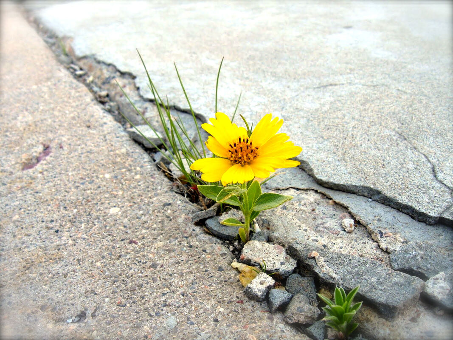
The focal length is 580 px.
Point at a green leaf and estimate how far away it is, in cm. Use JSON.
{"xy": [215, 192], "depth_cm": 21.4}
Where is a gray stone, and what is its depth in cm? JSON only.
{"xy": [364, 276], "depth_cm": 20.1}
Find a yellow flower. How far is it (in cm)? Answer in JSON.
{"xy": [244, 151], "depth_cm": 19.8}
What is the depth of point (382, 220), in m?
0.22
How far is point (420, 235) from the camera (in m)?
0.21
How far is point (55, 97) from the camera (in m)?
0.31
